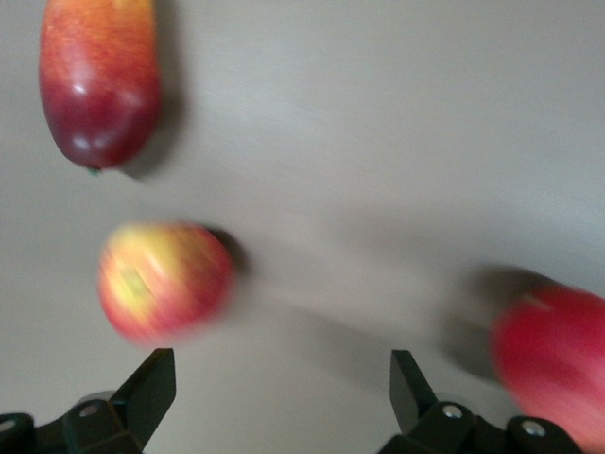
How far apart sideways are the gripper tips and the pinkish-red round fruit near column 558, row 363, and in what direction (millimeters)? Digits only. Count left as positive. -134
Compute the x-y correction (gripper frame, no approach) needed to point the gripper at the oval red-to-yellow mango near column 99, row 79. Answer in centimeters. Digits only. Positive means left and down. (9.6, -13.8)
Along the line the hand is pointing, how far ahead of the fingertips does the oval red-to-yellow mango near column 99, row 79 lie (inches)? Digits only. 1.4
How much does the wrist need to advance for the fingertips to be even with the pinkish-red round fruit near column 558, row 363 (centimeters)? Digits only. 1.4
